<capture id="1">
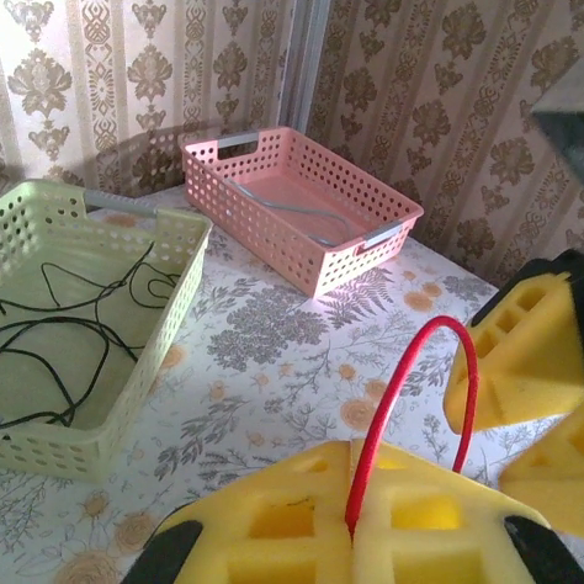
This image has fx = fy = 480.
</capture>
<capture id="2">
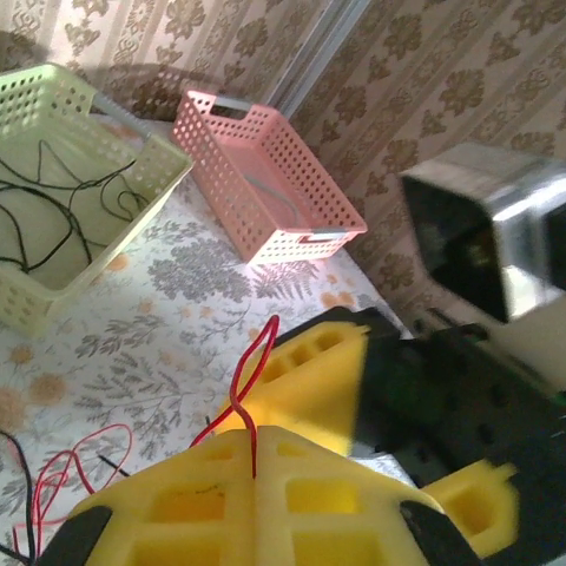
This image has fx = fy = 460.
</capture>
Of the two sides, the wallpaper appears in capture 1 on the right.
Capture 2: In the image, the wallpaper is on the right.
